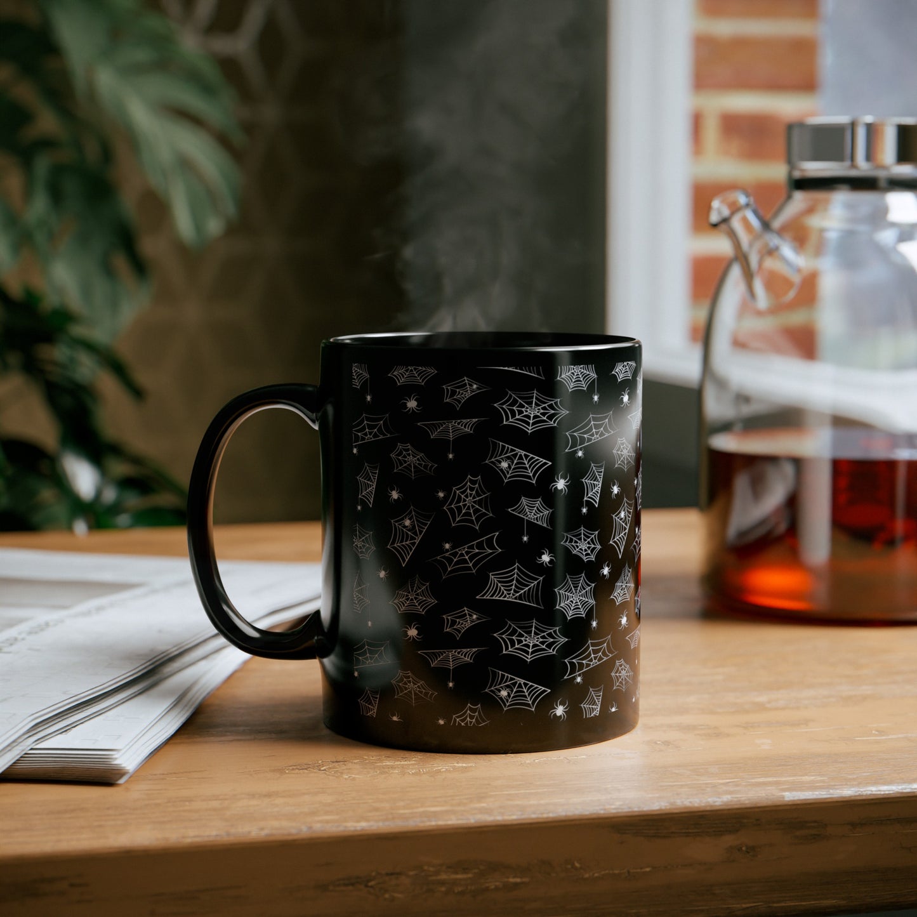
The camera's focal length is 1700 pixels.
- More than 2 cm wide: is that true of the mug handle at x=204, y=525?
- yes
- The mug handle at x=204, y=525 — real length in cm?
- 6.5 cm
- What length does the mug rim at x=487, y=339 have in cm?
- 8.6 cm
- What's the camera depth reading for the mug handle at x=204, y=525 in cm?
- 43.3 cm
